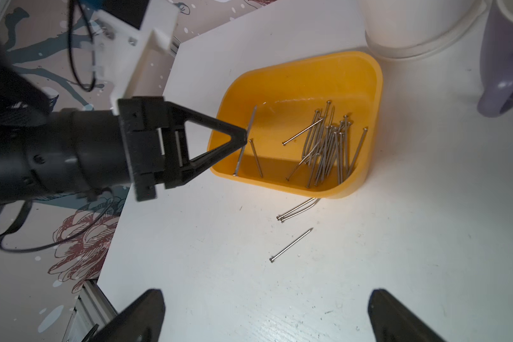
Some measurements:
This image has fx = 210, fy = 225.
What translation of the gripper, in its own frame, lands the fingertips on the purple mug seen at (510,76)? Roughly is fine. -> Go 16 cm to the right, 8 cm up and 9 cm forward.
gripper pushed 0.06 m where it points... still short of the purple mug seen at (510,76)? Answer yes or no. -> Yes.
